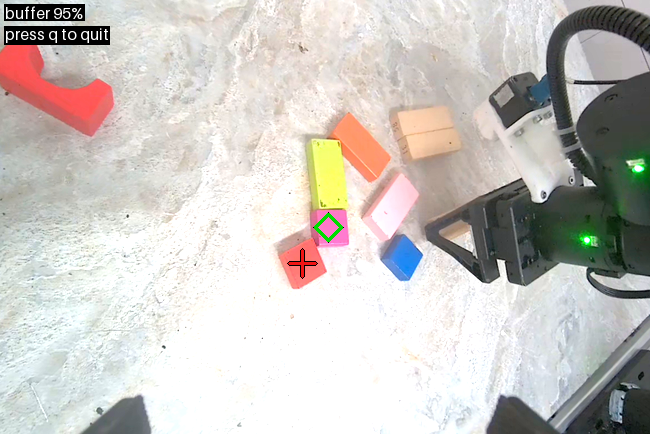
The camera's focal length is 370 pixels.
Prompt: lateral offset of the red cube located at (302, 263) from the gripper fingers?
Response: Just about 10 millimeters left.

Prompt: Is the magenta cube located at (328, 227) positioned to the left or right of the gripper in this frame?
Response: Going by the photo, right.

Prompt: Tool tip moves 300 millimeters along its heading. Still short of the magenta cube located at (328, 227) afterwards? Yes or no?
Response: No.

